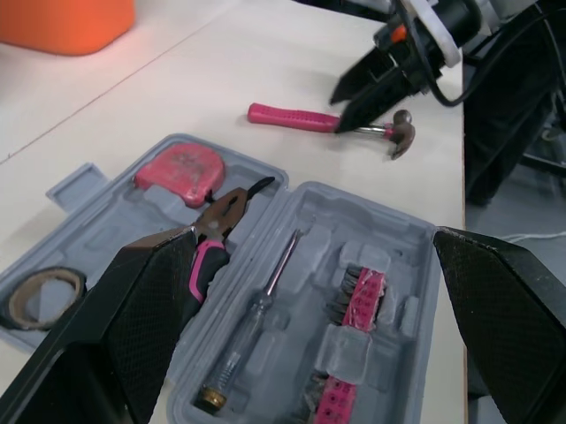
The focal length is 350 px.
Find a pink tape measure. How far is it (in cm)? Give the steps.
Position in the image: (181, 169)
Edges: (152, 159), (221, 185)
Apparent span = √((221 − 152)² + (185 − 159)²) = 74 px
Physical span ≈ 6.2 cm
Distance from the camera = focal length × physical span / apparent span = 350 × 6.2 / 74 = 29.3 cm
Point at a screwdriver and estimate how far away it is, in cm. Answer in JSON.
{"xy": [257, 305], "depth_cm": 21.9}
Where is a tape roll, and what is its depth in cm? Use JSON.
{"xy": [40, 296], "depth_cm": 21.1}
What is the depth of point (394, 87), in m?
0.311
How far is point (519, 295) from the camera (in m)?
0.066
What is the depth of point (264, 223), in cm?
26.0
